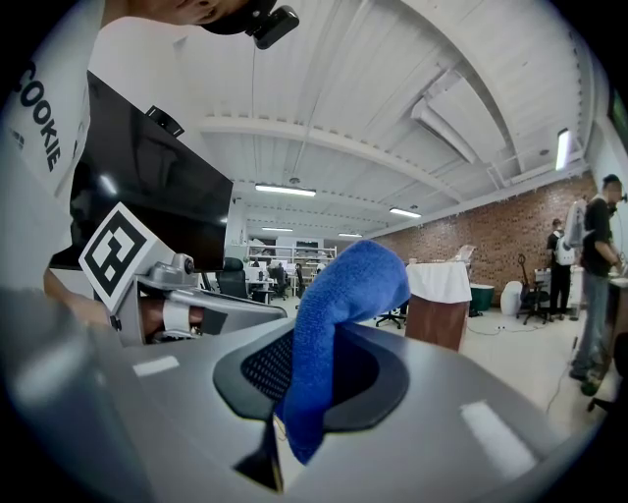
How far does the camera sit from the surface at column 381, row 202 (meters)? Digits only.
3.9
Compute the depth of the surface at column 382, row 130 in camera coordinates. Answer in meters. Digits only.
1.6
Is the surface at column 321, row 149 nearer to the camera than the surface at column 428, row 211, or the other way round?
surface at column 321, row 149
